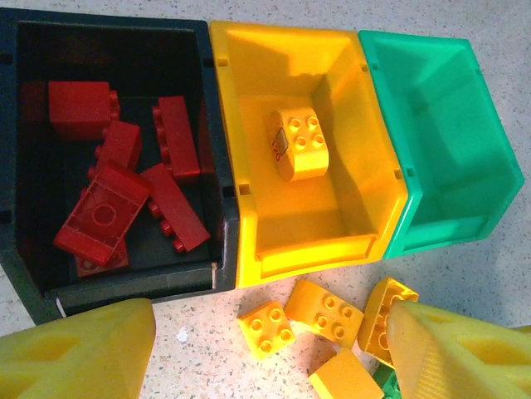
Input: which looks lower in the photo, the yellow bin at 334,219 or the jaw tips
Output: The jaw tips are lower in the photo.
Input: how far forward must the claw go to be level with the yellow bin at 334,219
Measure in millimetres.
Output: The yellow bin at 334,219: 184 millimetres.
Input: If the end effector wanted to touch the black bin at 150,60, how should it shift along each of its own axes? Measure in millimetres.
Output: Using the gripper's own axes, the move from the fingertips to the black bin at 150,60 is 88 millimetres left, 57 millimetres up and 183 millimetres forward.
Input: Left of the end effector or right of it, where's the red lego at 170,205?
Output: left
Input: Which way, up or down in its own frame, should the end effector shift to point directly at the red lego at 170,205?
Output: To aim directly at the red lego at 170,205, the end effector must shift, in its own frame, down.
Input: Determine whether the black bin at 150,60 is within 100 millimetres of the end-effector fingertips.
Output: no
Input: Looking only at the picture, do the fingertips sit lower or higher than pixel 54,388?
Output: The fingertips are higher in the picture.
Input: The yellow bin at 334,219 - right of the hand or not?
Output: yes
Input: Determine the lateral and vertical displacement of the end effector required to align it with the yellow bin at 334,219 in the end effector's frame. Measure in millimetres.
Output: Move the gripper 57 millimetres right and 75 millimetres down.
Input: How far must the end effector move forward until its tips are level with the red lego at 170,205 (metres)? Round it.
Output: 0.13 metres from the fingertips.
